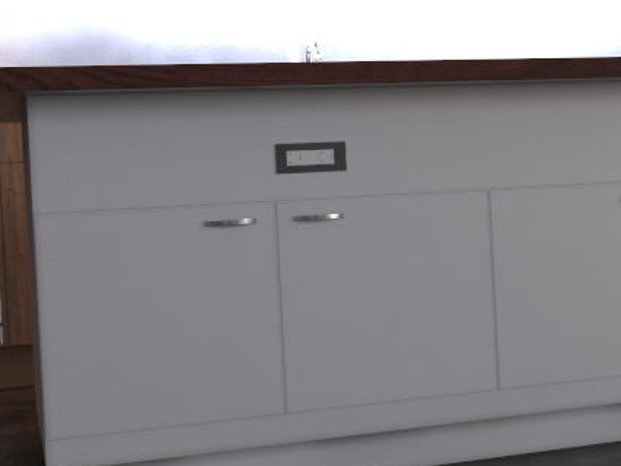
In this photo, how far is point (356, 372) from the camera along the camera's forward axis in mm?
3008

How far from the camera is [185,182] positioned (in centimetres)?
291

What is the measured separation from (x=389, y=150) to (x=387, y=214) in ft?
0.49

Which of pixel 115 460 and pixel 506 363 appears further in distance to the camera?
pixel 506 363

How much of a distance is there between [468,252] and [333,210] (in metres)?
0.35

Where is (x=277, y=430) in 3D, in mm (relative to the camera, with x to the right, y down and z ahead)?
(-70, 446, 2974)

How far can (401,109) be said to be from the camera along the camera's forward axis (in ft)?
9.90

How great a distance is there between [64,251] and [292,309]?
20.1 inches

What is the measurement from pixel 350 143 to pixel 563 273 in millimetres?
620

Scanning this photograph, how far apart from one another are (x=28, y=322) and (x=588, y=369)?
2463 mm

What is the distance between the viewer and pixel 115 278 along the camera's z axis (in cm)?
288

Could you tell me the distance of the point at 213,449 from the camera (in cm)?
294

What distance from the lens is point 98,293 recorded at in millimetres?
2878

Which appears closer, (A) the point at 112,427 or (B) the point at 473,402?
(A) the point at 112,427

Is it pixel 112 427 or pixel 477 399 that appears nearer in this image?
pixel 112 427

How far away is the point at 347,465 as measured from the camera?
3.07 m

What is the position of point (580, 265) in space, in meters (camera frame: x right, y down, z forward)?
(0.66, 0.08, 3.13)

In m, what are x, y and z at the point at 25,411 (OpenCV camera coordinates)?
(-0.91, 0.58, 4.39)

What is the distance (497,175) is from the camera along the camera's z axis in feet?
10.1

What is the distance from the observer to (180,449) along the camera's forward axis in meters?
2.93

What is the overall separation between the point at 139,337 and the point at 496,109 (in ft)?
3.21
